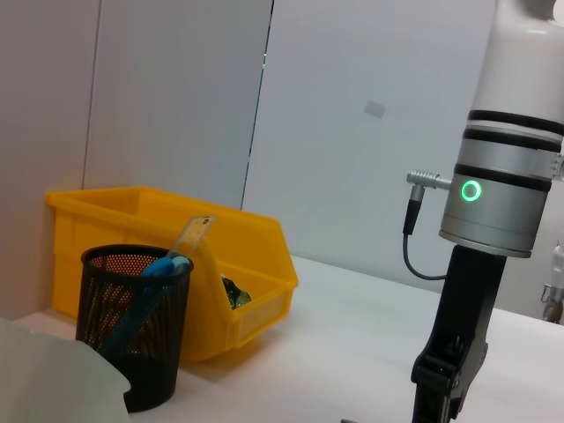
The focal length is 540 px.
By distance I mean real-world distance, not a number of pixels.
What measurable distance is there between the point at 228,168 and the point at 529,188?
2.014ft

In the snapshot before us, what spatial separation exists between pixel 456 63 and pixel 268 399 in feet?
1.965

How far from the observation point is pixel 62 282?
533 mm

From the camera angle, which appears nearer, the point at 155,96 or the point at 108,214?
the point at 108,214

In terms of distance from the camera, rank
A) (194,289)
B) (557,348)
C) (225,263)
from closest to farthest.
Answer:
(194,289) < (225,263) < (557,348)

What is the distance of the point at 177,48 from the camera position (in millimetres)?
662

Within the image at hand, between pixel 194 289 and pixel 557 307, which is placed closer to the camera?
pixel 194 289

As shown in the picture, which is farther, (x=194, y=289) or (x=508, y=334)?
(x=508, y=334)

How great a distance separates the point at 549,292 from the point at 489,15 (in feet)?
5.832

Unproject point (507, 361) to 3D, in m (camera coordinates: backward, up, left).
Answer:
(-0.612, -0.168, -0.260)

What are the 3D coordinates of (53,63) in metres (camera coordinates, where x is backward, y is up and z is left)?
(-0.490, 0.136, 0.202)

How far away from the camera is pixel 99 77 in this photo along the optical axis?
21.53 inches

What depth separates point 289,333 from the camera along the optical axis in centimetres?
58.9

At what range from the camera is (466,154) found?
30.4 cm

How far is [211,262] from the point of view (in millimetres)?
442

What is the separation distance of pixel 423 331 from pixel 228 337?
305mm

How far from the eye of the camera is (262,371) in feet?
1.614

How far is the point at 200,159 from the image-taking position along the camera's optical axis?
30.46 inches

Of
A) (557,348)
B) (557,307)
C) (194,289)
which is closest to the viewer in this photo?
(194,289)

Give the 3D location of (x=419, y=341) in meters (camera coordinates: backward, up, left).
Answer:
(-0.630, -0.150, -0.167)

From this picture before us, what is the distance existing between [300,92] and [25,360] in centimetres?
64.0

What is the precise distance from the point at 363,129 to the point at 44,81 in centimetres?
51.8

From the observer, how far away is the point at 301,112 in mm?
893
